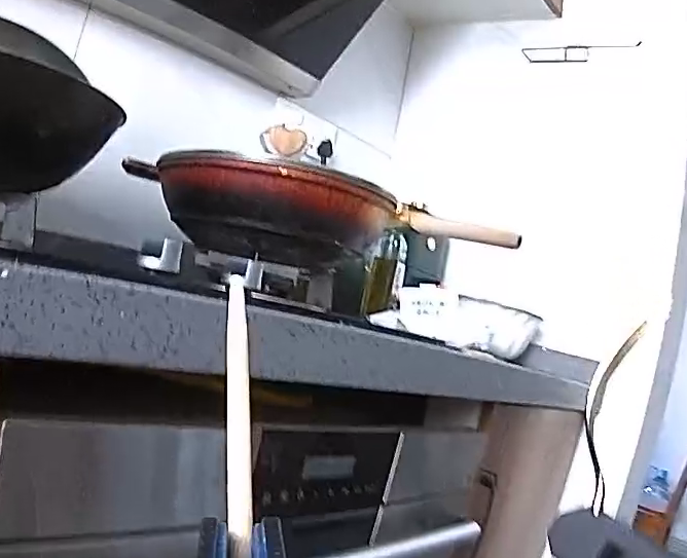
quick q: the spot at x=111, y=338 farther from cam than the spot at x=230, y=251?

No

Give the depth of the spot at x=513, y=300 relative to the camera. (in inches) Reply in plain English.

Around 47.9 inches.

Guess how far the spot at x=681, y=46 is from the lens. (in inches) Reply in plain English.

Depth: 41.8 inches.

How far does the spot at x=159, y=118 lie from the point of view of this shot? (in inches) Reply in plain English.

Around 38.8 inches.

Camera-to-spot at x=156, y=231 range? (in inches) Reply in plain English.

39.7 inches, roughly.

